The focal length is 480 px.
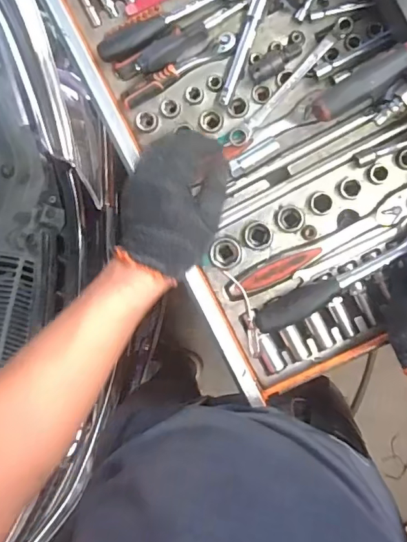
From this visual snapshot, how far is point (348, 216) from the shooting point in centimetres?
56.4

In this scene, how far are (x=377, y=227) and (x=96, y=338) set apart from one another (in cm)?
33.9

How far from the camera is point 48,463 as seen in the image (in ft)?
1.361

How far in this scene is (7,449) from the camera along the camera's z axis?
0.392 metres

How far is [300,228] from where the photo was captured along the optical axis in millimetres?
561

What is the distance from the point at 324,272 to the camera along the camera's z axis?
56.2 centimetres

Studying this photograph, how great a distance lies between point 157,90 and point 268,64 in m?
0.131

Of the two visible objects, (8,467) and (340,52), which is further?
(340,52)

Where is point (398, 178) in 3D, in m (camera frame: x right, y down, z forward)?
(0.225, -0.107, 0.544)

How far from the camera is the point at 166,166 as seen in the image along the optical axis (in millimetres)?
447

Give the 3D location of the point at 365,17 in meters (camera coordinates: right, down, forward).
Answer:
(0.182, -0.286, 0.525)

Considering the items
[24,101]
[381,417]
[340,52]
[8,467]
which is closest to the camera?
[8,467]

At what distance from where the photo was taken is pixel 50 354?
0.417 m

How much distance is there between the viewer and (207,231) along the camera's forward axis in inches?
18.14

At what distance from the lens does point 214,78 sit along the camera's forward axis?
0.557 meters

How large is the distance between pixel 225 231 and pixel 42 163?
1.327 ft

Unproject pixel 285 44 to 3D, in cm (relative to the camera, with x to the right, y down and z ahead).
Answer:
(9.5, -26.4, 54.9)

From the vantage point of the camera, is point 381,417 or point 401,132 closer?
point 401,132

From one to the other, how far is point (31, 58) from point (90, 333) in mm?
561

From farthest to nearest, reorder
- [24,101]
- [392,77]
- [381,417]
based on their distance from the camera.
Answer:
[381,417] → [24,101] → [392,77]

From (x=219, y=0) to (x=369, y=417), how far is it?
1318 millimetres

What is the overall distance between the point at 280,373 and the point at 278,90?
1.086 ft
